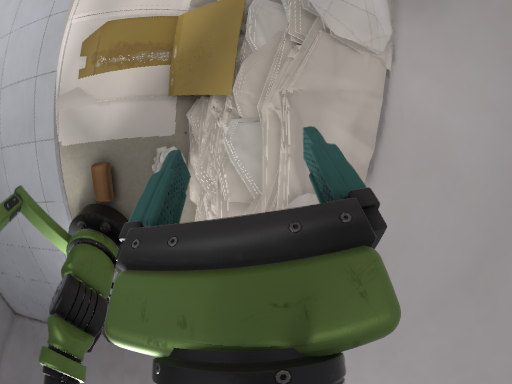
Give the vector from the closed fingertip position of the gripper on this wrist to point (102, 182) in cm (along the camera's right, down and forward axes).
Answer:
(-29.4, 1.2, 15.8)

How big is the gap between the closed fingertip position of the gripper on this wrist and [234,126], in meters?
0.14

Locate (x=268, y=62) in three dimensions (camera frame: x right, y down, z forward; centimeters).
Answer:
(1.8, -18.7, 24.2)

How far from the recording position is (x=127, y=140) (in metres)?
0.32

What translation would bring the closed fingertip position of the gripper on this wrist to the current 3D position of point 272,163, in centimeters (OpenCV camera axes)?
(3.3, -0.9, 12.2)

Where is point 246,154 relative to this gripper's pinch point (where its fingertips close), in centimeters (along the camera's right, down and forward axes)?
(-0.4, -2.5, 13.9)

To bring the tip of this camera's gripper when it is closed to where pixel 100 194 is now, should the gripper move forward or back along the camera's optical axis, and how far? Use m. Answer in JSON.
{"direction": "forward", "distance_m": 0.164}

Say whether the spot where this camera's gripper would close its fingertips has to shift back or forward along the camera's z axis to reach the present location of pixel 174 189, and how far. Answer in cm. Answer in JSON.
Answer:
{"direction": "back", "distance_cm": 2.4}

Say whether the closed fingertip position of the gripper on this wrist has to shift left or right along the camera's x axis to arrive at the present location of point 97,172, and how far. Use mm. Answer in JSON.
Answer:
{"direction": "left", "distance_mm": 300}

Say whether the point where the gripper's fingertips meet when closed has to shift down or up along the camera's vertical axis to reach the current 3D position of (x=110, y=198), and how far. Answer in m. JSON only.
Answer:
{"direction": "down", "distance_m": 0.044}

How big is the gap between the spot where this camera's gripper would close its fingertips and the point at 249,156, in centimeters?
14.4

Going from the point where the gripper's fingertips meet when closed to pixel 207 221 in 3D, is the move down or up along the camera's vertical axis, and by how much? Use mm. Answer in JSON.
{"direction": "down", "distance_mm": 42}

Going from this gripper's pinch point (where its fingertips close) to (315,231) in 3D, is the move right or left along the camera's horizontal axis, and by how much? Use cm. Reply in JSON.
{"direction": "right", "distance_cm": 2.9}

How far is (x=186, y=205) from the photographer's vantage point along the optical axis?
426mm

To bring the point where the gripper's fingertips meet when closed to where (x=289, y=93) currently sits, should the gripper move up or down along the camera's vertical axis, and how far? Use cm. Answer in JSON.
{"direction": "up", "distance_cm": 8.0}

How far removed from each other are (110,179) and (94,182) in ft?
0.12

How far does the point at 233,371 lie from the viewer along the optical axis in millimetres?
28

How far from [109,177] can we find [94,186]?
0.04m

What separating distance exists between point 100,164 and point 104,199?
7.3cm

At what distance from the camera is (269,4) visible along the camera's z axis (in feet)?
0.66
